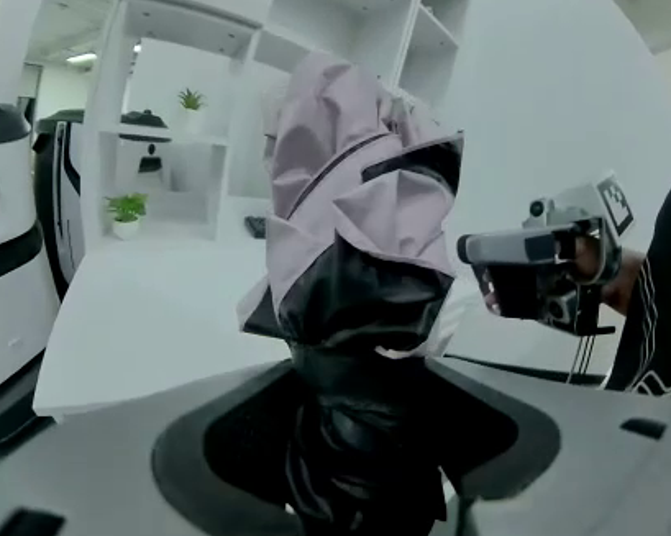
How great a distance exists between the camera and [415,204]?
0.096 metres

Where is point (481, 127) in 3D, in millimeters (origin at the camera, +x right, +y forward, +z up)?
(565, 774, 543)

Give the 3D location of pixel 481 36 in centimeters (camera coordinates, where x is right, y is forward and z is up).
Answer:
(57.7, 64.2, 92.0)

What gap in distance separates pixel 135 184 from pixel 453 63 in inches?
55.42

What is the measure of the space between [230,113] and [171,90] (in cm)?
106.0

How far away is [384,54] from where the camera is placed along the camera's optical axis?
584 millimetres

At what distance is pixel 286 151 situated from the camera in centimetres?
10.0

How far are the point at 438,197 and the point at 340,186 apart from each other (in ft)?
0.138

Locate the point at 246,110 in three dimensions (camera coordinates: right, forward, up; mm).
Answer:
(-462, 1076, 786)

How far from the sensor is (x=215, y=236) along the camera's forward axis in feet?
1.789

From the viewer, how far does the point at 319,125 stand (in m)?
0.098

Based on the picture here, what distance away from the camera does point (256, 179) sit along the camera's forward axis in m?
1.204

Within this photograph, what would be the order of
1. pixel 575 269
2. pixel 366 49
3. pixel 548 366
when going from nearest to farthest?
pixel 575 269 < pixel 366 49 < pixel 548 366

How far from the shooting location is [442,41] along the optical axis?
25.00 inches

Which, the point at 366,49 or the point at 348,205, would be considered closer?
the point at 348,205

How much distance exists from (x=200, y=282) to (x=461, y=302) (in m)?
0.680

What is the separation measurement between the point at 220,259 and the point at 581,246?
1.933 ft

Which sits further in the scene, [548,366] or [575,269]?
[548,366]

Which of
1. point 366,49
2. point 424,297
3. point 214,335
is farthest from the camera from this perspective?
point 366,49

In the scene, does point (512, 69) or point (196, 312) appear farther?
point (512, 69)

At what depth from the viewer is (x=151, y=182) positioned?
1.015 metres

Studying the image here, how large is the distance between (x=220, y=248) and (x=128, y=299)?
0.843 feet

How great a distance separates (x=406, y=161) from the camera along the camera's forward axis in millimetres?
95
